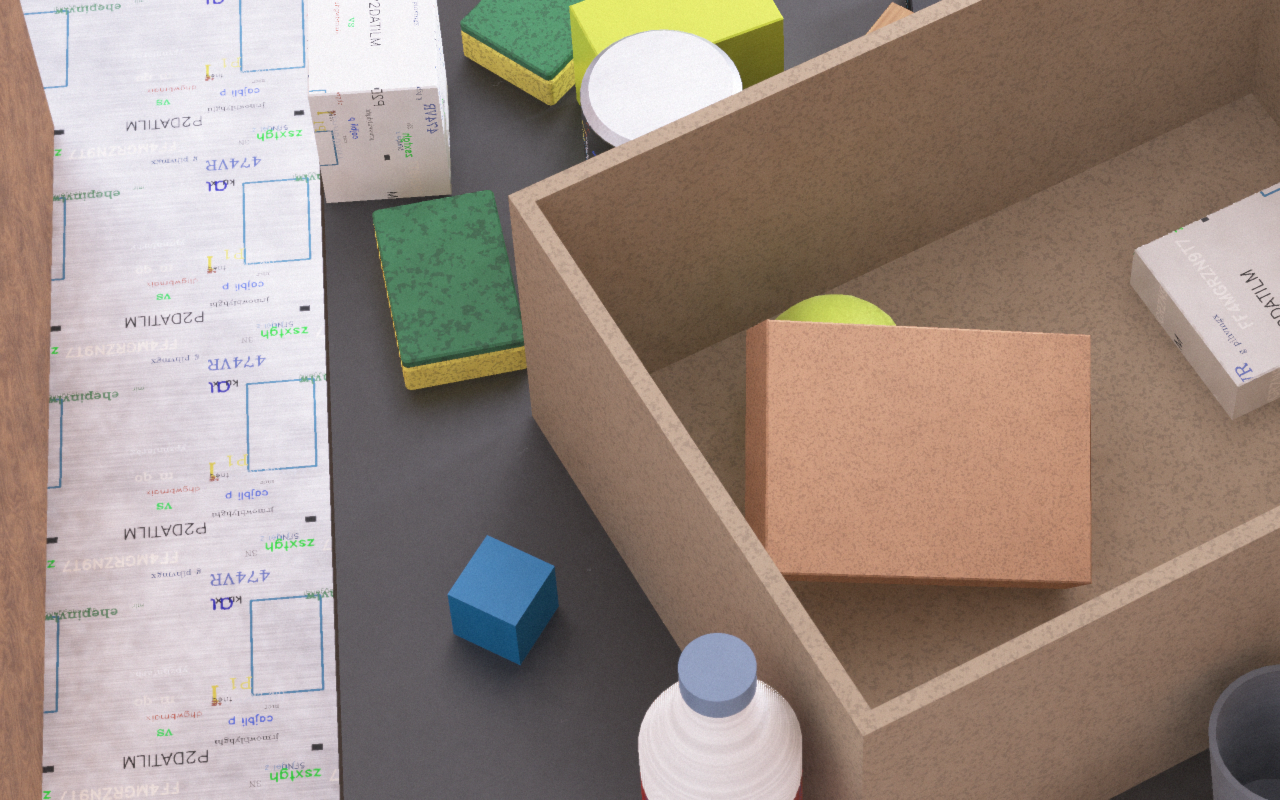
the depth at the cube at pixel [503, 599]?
1.62 m.
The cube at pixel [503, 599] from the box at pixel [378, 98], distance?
Roughly 0.26 m.
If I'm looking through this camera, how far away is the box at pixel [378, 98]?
I'd say 1.72 m.
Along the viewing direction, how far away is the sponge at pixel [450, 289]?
1.72 m from the camera.
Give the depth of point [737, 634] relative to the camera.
That's 1.53 m.
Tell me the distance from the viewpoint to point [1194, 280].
I'd estimate 1.70 m.
